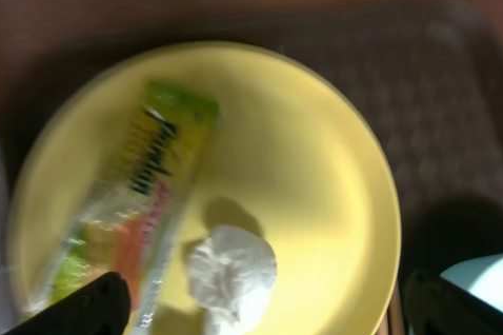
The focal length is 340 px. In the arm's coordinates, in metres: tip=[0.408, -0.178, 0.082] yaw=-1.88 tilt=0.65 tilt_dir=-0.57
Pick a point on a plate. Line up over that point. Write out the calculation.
Plate: at (294, 181)
Where the gripper would land: (233, 262)
Error right in the image ~ 0.036 m
Error up in the image ~ 0.043 m
Image right, in the arm's axes = (cos(yaw), sin(yaw)) = (cos(-1.88), sin(-1.88)) = (-0.304, -0.953)
Image up, in the arm's axes = (-sin(yaw), cos(yaw)) = (0.953, -0.304)
Move = error right * image right + error up * image up = 0.036 * (-0.304, -0.953) + 0.043 * (0.953, -0.304) = (0.030, -0.047) m
New position = tip + move = (0.408, -0.178) + (0.030, -0.047) = (0.438, -0.225) m
Distance to move = sqrt(0.030**2 + (-0.047)**2) = 0.056 m
Lined up already (within 0.02 m)? 0.056 >= 0.02, so no
